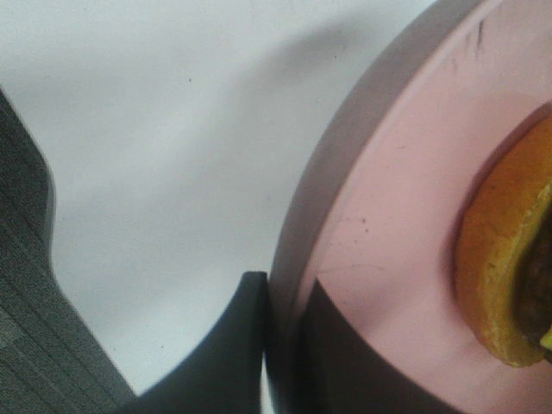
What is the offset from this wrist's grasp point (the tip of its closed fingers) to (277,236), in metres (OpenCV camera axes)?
(0.000, -0.002, 0.150)

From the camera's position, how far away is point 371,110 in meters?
0.081

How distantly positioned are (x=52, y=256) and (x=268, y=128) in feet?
0.408

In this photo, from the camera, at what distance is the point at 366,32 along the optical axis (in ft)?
0.835

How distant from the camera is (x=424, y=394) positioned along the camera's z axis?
65mm

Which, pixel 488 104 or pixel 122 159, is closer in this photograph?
pixel 488 104

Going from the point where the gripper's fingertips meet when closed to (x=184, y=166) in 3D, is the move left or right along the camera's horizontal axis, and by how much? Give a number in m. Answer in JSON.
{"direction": "left", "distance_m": 0.047}

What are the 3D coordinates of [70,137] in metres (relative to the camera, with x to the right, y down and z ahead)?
(-0.088, -0.023, 0.185)

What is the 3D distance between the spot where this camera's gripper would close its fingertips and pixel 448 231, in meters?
0.058

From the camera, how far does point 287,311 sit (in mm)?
92

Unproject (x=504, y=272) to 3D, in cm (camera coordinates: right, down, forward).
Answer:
(6.7, 2.4, 12.8)

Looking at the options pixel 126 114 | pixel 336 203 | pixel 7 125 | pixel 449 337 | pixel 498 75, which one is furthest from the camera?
pixel 126 114

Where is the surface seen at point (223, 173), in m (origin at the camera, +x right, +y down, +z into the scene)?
(-0.028, -0.009, 0.233)

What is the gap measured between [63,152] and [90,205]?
1.09 inches

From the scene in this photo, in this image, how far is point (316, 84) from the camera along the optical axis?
0.809ft

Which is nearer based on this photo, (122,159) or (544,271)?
(544,271)

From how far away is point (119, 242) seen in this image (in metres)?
0.213

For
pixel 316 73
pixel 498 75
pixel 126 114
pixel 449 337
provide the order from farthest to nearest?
1. pixel 316 73
2. pixel 126 114
3. pixel 449 337
4. pixel 498 75

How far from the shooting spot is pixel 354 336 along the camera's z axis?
8.3cm

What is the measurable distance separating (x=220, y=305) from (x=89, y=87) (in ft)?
0.484

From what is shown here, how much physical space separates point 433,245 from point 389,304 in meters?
0.022

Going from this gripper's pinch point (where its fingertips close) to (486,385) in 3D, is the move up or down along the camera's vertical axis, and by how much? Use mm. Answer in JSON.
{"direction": "down", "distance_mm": 36}

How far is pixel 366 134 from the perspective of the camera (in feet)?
0.254

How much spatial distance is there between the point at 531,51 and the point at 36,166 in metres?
0.183

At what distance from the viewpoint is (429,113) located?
0.106 meters

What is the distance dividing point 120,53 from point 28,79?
37 millimetres

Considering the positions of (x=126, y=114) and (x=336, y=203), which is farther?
(x=126, y=114)
